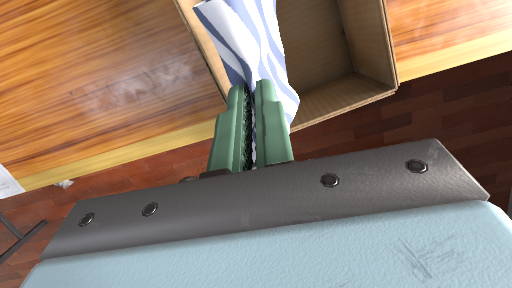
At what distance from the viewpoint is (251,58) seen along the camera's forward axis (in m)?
0.123

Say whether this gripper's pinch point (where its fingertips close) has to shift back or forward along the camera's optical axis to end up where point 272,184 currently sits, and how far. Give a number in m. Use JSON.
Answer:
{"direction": "back", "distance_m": 0.087}

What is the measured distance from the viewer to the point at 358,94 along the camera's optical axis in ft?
0.864

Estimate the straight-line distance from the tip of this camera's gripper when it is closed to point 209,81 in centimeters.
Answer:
23.3

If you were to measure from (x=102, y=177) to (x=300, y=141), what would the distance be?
1.150 meters

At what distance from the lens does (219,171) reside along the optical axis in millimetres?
85

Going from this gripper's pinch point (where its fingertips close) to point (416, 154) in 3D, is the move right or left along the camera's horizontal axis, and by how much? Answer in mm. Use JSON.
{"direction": "right", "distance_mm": 43}

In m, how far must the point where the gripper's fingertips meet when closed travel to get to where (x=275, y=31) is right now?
0.075

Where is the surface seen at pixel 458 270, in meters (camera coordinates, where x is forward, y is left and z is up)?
(0.039, -0.034, -0.021)

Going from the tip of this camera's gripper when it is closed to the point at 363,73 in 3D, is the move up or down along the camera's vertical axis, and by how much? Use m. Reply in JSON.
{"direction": "up", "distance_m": 0.063}

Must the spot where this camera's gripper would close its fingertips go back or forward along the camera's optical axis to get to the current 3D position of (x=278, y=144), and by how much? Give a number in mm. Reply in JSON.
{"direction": "back", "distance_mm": 56}

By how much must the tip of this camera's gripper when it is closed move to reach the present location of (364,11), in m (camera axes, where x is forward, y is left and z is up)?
(0.091, -0.113, 0.106)

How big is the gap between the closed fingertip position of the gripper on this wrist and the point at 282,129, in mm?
57

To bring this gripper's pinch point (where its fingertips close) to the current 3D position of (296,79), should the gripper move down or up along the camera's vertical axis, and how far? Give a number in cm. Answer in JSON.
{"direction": "up", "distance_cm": 6.6}

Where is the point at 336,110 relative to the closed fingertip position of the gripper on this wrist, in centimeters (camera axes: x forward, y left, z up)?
(10.3, -8.9, 0.5)

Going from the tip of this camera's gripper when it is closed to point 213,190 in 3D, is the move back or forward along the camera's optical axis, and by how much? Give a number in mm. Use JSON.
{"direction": "back", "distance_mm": 83}

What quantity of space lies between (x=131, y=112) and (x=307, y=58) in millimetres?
294

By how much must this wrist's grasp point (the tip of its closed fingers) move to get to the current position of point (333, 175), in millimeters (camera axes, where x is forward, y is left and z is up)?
(-89, -22, -39)

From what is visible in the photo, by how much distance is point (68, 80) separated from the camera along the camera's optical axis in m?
0.368

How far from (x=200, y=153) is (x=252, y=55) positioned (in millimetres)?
1190
